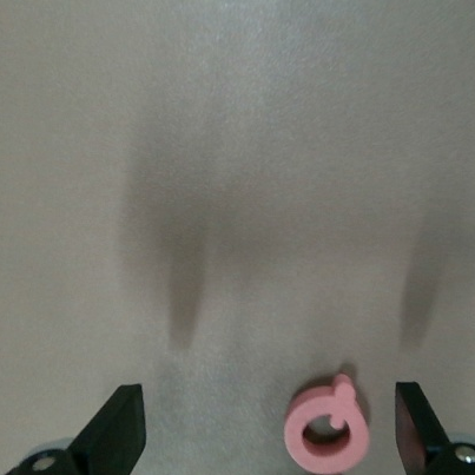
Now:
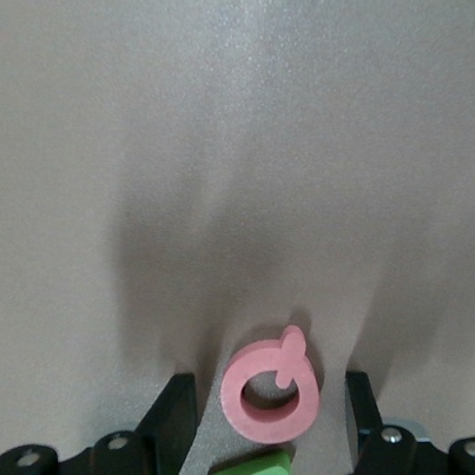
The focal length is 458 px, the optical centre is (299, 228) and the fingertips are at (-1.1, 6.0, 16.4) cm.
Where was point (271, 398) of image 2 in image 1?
[325, 435]
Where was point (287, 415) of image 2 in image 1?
[341, 450]
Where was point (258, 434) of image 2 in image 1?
[318, 467]
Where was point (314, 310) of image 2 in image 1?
[358, 358]
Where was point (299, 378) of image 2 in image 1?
[350, 419]
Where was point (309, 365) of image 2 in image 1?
[358, 409]
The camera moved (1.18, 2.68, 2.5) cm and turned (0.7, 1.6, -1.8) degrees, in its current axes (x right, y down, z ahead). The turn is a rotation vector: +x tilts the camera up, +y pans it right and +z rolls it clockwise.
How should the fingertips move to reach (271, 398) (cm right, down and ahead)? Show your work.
Same point in image 1: (325, 435)
Lens distortion: small
With the camera's turn undone = (325, 435) rotated by (-0.7, -1.6, 1.8) degrees = (306, 442)
Disparity in y = 442 - 398 = 44 px
Pixels from centre = 442 - 228 = 214 px
Depth = (focal length * move down - pixels from centre * move ahead) / disparity = (458 * 2.68 - 214 * 2.5) / 44 = (1227.44 - 535) / 44 = 692.44 / 44 = 15.7 cm
Right of the camera = (x - centre x) * depth / focal length = (271 - 299) * 15.7 / 458 = -1.0 cm
Down from the camera = (y - centre y) * depth / focal length = (398 - 228) * 15.7 / 458 = 5.8 cm
Offset = (right, down, depth) - fingertips = (-1.0, 5.8, 15.7) - (-1.1, 6.0, 16.4) = (0.1, -0.2, -0.7) cm
Between the fingers? yes
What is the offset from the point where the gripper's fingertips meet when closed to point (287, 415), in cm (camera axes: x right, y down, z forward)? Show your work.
Same point in image 1: (341, 450)
Lens distortion: small
With the camera's turn undone = (341, 450) rotated by (-0.7, -1.6, 1.8) degrees = (321, 458)
Disparity in y = 458 - 415 = 43 px
Pixels from centre = 458 - 228 = 230 px
Depth = (focal length * move down - pixels from centre * move ahead) / disparity = (458 * 2.68 - 230 * 2.5) / 43 = (1227.44 - 575) / 43 = 652.44 / 43 = 15.2 cm
Right of the camera = (x - centre x) * depth / focal length = (287 - 299) * 15.2 / 458 = -0.4 cm
Down from the camera = (y - centre y) * depth / focal length = (415 - 228) * 15.2 / 458 = 6.2 cm
Offset = (right, down, depth) - fingertips = (-0.4, 6.2, 15.2) - (-1.1, 6.0, 16.4) = (0.7, 0.2, -1.2) cm
Between the fingers? yes
